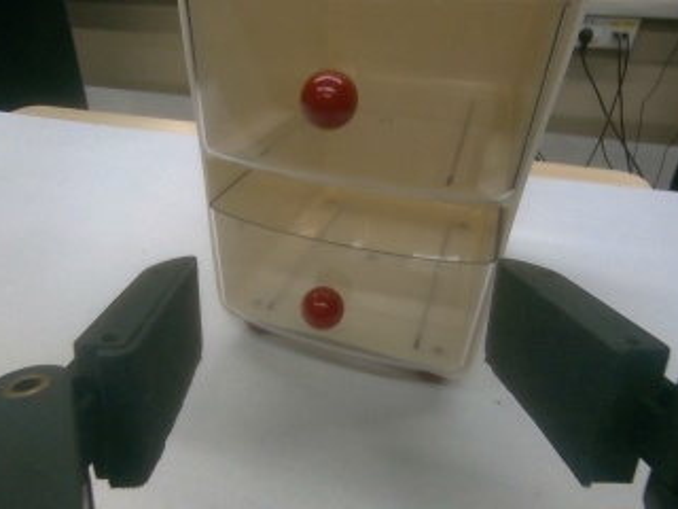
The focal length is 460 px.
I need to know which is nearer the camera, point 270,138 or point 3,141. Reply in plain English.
The nearer one is point 270,138.

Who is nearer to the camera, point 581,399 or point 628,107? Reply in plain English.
It looks like point 581,399 is nearer.

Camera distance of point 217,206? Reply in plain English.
That's 7.9in.

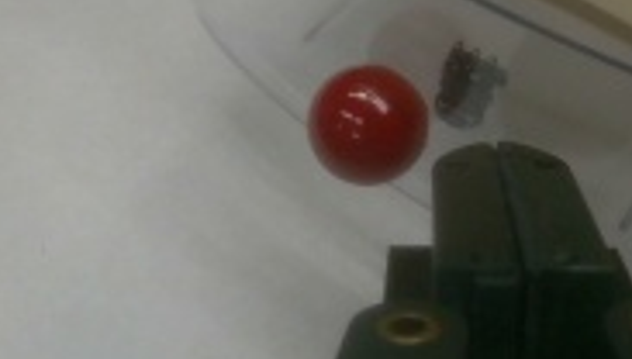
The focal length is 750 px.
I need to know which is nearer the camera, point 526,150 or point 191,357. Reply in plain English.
The nearer one is point 526,150.

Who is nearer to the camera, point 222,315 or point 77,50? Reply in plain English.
It looks like point 222,315 is nearer.

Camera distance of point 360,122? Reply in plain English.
That's 3.6in.

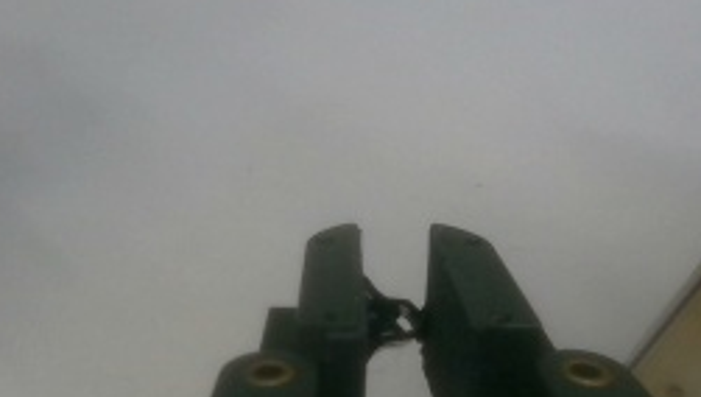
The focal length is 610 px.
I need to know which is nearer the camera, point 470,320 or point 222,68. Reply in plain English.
The nearer one is point 470,320.

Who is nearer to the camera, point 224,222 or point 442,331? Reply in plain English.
It looks like point 442,331 is nearer.

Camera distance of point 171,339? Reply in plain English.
That's 9.1in.

